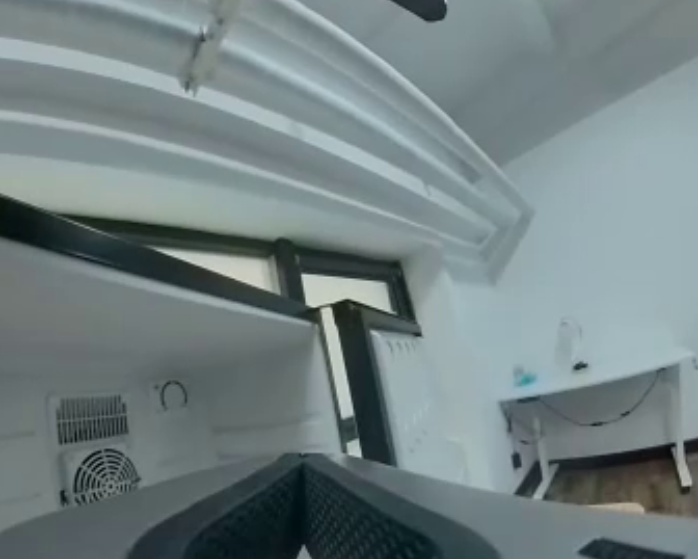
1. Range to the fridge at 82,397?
24.5 cm
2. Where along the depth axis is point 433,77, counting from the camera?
229.2 cm
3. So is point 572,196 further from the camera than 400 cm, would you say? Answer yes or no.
No
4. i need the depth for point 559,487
176.1 cm
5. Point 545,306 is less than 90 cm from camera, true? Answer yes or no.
No
